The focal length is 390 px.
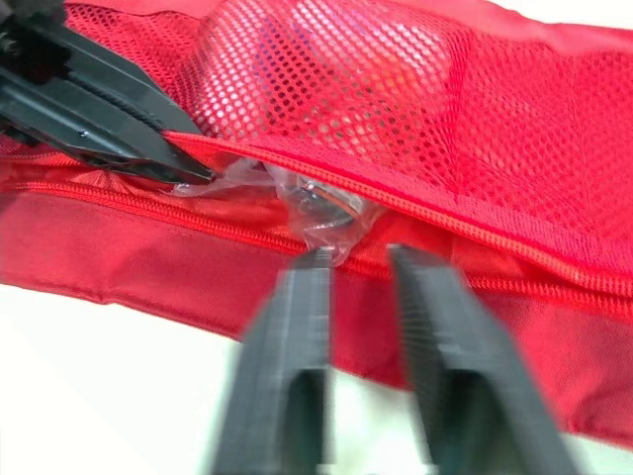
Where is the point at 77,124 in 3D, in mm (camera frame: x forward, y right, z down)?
(112, -71, -34)

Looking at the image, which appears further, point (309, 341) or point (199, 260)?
point (199, 260)

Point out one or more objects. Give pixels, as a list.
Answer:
- clear wrapper (321, 208)
- mesh pocket (396, 89)

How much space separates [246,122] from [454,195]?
0.07 metres

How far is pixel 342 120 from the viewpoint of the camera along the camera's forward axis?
12.0cm

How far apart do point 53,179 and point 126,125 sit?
0.05 meters

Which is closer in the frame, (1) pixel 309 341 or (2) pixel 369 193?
(1) pixel 309 341

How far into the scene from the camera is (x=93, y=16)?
0.520ft

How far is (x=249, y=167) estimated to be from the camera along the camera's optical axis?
12.5 cm

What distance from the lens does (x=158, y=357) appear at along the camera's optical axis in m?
0.13

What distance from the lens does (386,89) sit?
0.412 ft

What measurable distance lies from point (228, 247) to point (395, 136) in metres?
0.07

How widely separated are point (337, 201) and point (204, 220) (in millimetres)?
51

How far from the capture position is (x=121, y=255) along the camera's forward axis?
0.14 meters

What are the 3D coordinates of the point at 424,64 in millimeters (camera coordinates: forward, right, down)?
(133, 37, -61)

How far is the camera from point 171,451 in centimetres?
11.5

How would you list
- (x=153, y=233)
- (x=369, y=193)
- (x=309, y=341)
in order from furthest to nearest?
1. (x=153, y=233)
2. (x=369, y=193)
3. (x=309, y=341)

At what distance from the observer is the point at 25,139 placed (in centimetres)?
13.2
